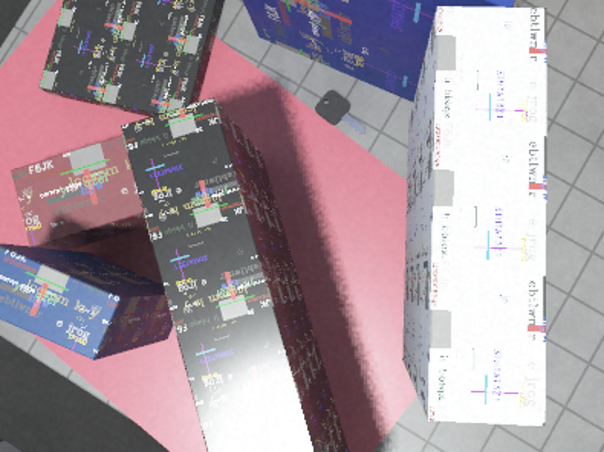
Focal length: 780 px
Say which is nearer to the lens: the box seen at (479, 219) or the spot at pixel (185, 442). box seen at (479, 219)
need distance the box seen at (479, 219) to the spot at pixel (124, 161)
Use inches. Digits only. 12.8
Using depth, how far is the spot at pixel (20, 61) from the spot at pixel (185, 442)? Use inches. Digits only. 14.1
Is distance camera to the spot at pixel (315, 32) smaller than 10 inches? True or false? False.
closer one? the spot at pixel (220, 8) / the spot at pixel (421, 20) spot at pixel (421, 20)
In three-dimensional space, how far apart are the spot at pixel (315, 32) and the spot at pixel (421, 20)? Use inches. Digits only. 5.5
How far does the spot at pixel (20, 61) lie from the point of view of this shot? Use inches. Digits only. 27.1
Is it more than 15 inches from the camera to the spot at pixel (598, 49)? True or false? True.
